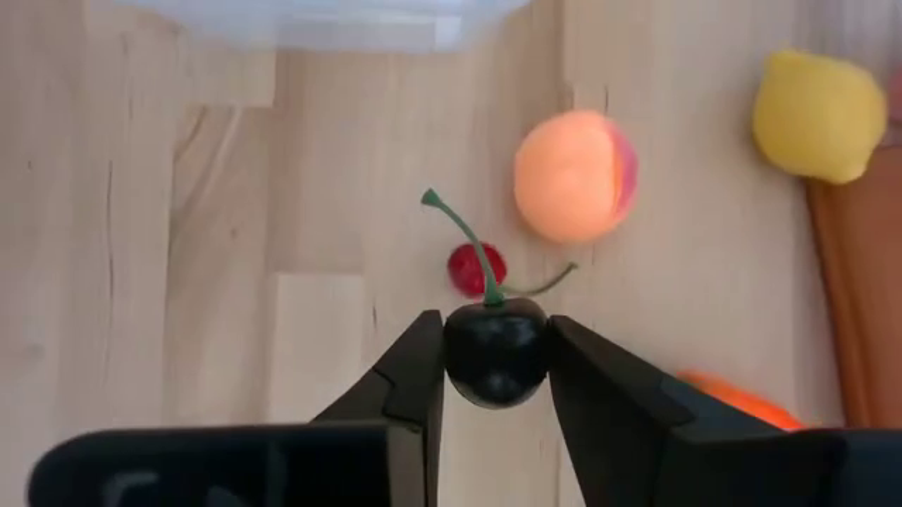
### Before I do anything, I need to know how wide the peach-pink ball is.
About 0.049 m across.

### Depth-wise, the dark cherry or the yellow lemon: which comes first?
The dark cherry is nearer.

